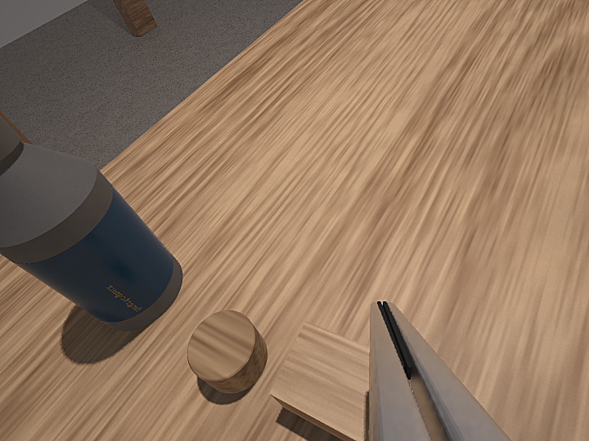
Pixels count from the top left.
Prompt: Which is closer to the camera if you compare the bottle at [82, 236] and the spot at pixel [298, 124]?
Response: The bottle at [82, 236], it seems.

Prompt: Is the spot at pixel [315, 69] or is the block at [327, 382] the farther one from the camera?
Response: That would be the spot at pixel [315, 69].

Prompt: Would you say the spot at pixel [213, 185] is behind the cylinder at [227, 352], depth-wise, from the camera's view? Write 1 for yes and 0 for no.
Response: 1

